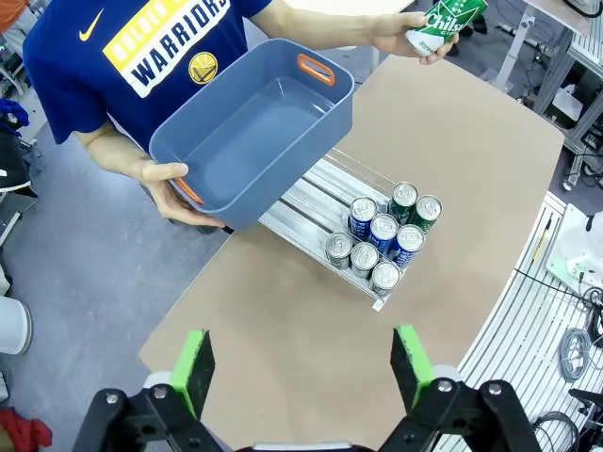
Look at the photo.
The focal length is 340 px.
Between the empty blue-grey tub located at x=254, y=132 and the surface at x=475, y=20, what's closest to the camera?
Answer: The empty blue-grey tub located at x=254, y=132 is in front.
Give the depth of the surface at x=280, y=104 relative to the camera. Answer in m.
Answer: Maybe 0.606 m.
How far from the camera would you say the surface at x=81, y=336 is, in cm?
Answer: Somewhere near 164.9 cm.
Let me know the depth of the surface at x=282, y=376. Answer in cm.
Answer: Maybe 67.8 cm.
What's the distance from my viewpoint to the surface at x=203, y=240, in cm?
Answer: Roughly 178.3 cm.
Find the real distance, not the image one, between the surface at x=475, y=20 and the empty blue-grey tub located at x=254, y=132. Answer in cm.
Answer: My estimate is 251.3 cm.
